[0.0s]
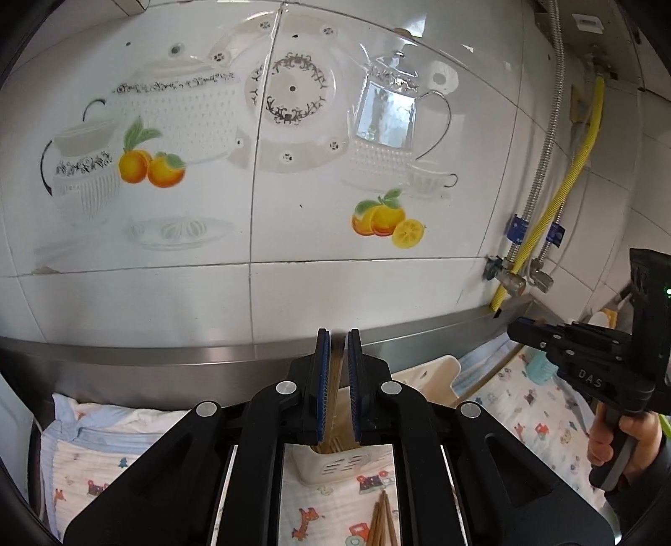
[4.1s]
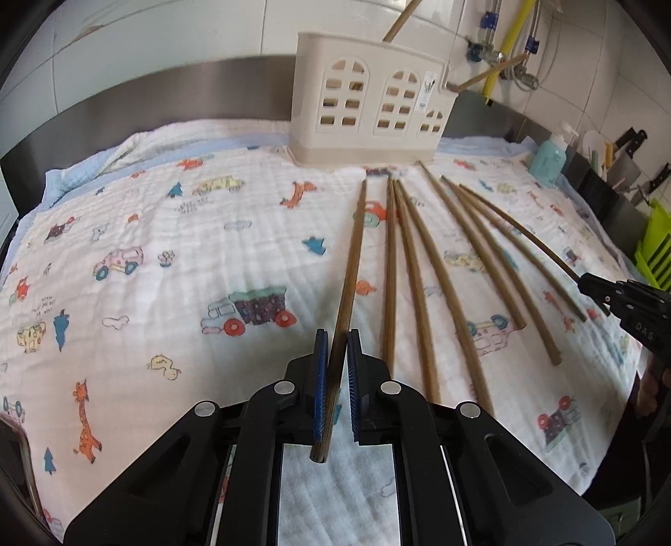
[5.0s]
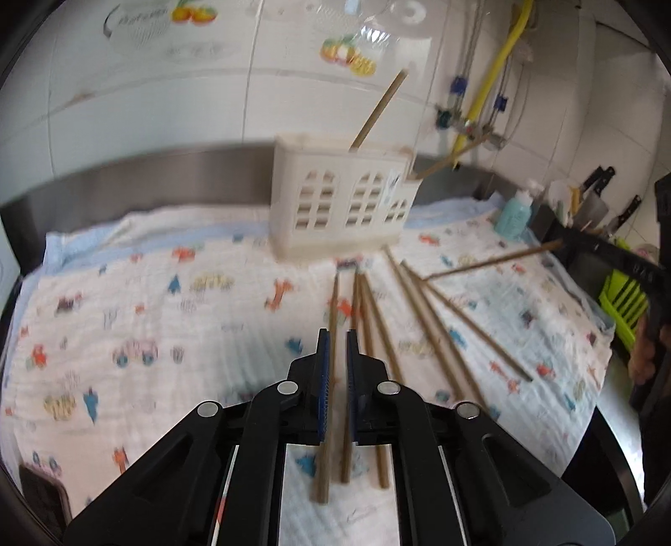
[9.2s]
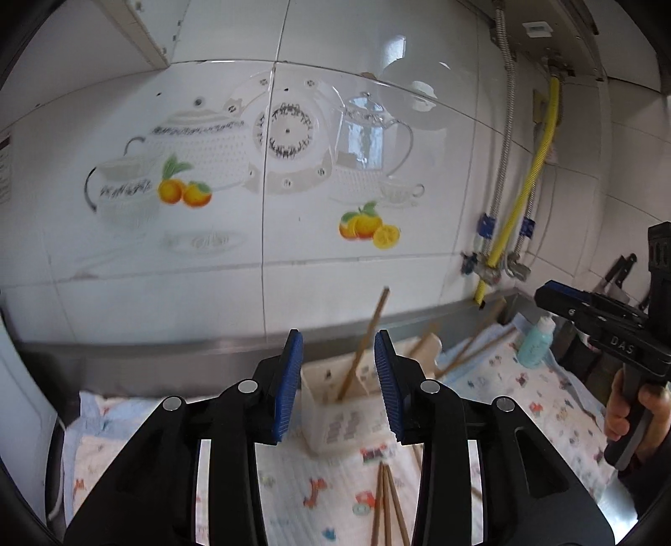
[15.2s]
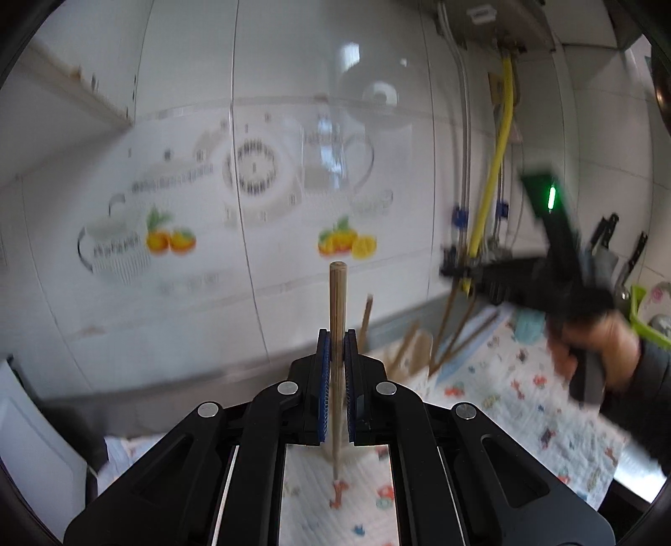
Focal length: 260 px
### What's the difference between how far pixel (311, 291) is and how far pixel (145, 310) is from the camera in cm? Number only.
11.0

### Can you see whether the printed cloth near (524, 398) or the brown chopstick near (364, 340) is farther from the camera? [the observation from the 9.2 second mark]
printed cloth

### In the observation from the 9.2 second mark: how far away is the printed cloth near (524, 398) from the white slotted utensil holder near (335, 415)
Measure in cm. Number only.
41.9

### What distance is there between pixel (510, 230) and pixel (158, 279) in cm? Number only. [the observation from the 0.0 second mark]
48.2

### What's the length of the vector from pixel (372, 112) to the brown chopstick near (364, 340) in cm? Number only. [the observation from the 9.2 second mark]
28.1

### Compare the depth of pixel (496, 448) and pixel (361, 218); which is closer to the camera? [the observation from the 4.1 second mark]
pixel (496, 448)

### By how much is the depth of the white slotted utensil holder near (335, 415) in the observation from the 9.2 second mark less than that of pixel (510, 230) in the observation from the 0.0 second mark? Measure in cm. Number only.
10.8

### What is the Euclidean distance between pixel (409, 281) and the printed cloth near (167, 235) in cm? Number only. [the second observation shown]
18.2

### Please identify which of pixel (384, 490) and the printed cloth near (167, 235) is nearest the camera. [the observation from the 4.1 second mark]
pixel (384, 490)

